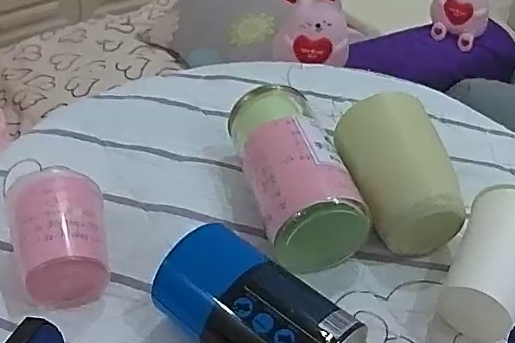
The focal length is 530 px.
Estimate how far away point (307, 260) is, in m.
0.342
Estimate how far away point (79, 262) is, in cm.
29.4
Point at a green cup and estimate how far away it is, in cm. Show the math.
Pixel: (398, 184)
Edges: (367, 97), (439, 249)
Size in the image = √((439 − 367)² + (249 − 97)²) = 168 px
Physical size ≈ 12.1 cm
Depth = focal length × physical size / size in the image = 530 × 12.1 / 168 = 38.2 cm
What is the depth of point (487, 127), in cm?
49.7
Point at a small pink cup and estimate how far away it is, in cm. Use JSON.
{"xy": [57, 238], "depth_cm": 29.0}
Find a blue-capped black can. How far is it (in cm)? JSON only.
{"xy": [264, 307], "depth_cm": 25.9}
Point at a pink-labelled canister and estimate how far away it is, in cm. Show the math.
Pixel: (305, 190)
Edges: (252, 192), (342, 160)
Size in the image = √((342 − 252)² + (192 − 160)²) = 96 px
Physical size ≈ 6.2 cm
Depth = focal length × physical size / size in the image = 530 × 6.2 / 96 = 34.2 cm
